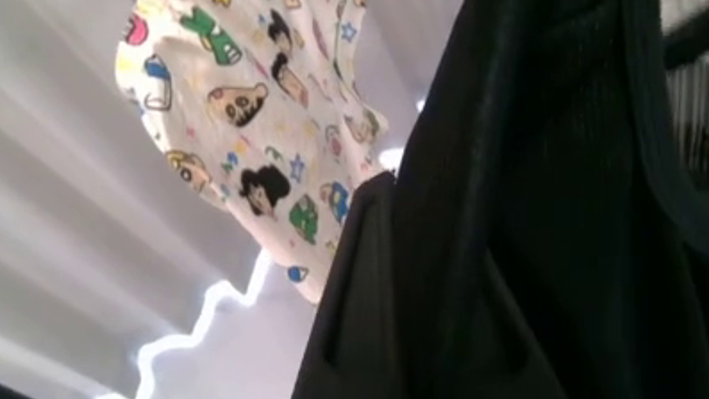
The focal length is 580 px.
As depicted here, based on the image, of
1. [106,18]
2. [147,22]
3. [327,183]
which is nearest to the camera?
[147,22]

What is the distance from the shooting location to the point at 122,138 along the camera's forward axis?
3.415 ft

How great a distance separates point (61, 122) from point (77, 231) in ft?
0.742

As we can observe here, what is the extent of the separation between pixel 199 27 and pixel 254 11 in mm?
104

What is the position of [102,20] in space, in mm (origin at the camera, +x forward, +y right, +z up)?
(927, -399, 284)

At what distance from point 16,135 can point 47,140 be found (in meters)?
0.047

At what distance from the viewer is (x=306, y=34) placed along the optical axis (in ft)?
2.137

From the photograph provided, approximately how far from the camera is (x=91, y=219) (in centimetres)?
109.7

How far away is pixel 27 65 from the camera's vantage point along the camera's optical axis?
89.7 cm

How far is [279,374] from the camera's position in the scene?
127.3cm

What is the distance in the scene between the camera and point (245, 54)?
19.16 inches

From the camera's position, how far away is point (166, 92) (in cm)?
39.9

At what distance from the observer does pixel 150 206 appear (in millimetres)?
1168

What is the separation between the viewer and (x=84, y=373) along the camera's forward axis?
127.9cm

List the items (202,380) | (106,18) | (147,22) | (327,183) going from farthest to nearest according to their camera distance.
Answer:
(202,380) > (106,18) > (327,183) > (147,22)

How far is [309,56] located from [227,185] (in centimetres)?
25.9

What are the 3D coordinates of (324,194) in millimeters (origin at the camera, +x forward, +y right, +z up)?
(584, -29, 5)

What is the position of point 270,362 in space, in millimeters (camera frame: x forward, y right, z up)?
(1296, -184, -365)

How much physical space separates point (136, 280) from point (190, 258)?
12.8 centimetres

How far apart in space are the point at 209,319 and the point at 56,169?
21.62 inches

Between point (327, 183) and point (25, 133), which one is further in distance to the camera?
point (25, 133)

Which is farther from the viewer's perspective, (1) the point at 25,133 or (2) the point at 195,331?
(2) the point at 195,331
